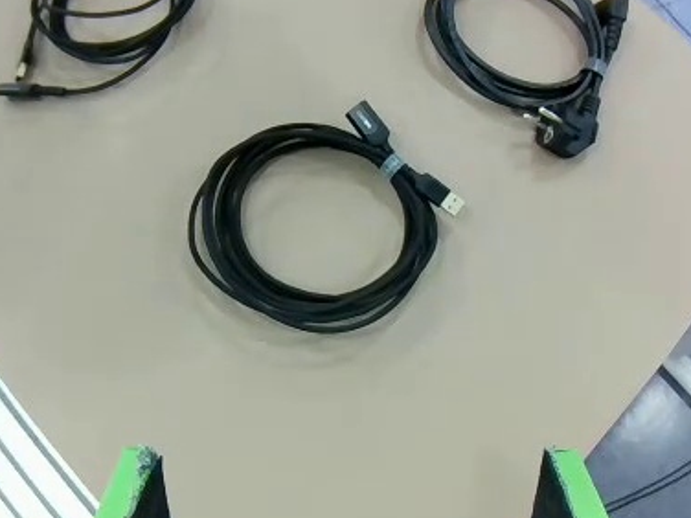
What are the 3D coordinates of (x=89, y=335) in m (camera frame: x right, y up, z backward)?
(-0.170, -0.049, -0.418)

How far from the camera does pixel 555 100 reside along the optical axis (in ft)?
1.57

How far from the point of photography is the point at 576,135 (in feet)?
1.51

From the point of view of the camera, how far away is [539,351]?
16.92 inches

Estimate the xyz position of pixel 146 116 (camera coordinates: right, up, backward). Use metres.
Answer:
(-0.147, 0.107, -0.472)

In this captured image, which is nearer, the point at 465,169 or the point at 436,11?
the point at 465,169

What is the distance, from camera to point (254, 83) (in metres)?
0.48

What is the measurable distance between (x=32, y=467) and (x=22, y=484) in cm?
1.9

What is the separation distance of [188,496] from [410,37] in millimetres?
373

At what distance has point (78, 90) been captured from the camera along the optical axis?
1.543 feet

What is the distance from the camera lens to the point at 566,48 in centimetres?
51.1

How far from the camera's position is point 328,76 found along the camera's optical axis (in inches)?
19.26

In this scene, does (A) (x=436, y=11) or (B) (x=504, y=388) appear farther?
(A) (x=436, y=11)

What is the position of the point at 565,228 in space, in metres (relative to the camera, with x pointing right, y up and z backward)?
(0.157, 0.023, -0.459)

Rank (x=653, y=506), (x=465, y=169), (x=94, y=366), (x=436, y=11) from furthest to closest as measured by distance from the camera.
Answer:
1. (x=653, y=506)
2. (x=436, y=11)
3. (x=465, y=169)
4. (x=94, y=366)

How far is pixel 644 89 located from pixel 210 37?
1.158ft

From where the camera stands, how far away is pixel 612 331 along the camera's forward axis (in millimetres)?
437

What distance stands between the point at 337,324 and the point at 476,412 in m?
0.11

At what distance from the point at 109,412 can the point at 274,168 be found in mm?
201

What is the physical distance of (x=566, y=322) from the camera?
0.44 meters

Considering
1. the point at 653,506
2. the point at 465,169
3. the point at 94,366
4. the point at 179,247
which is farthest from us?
the point at 653,506

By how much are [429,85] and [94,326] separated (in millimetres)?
297
